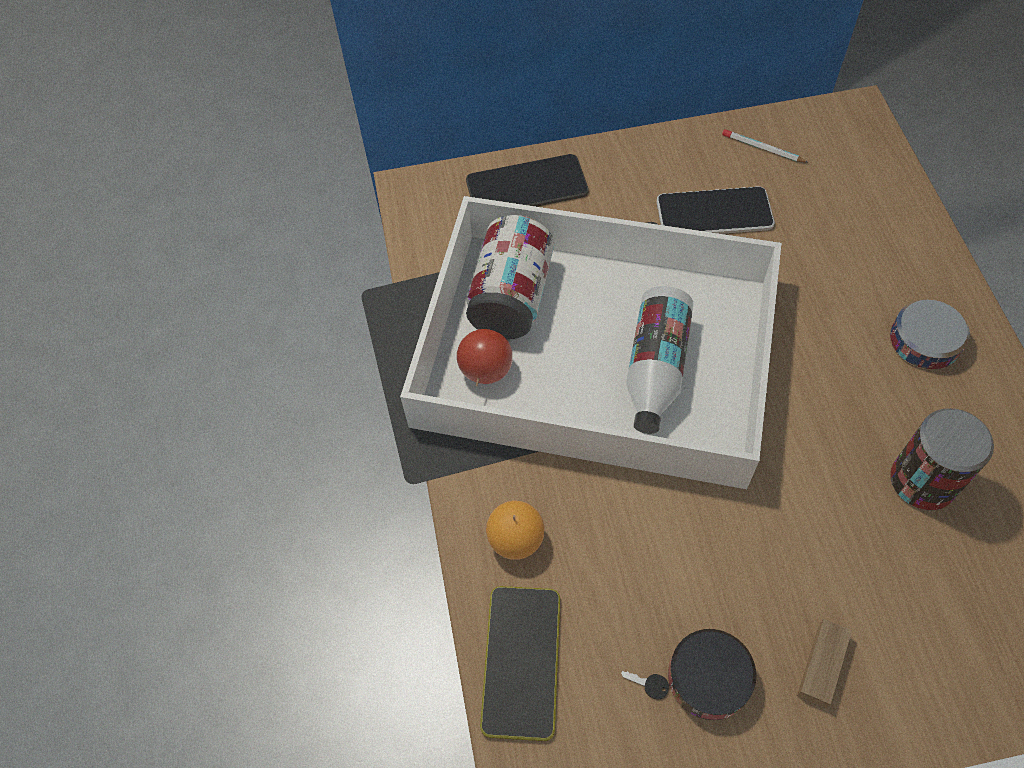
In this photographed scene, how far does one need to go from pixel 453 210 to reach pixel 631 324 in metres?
0.301

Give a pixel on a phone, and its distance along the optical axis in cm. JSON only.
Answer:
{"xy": [531, 182], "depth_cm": 132.6}

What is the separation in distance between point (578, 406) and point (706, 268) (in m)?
0.259

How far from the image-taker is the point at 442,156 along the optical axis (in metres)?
1.525

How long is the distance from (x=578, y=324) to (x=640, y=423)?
179mm

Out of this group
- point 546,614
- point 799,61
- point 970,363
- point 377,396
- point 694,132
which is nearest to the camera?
point 546,614

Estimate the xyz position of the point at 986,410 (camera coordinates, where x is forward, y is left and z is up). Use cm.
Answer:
(113.6, -56.0, -3.1)

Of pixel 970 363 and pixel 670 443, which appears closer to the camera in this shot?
pixel 670 443

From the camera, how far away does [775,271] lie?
3.788 ft

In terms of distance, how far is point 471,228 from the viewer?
1.272m

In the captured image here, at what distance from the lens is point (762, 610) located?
1.026 m

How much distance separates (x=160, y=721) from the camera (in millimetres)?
1674

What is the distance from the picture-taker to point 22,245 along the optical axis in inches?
87.38

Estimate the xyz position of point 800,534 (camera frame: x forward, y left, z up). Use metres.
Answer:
(1.067, -0.320, -0.167)

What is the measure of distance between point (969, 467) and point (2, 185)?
2226mm

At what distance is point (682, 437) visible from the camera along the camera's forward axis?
1128 mm

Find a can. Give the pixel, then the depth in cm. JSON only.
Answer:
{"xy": [941, 458], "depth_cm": 98.7}

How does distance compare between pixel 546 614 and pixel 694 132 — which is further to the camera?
pixel 694 132

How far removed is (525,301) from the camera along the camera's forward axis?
1147 mm
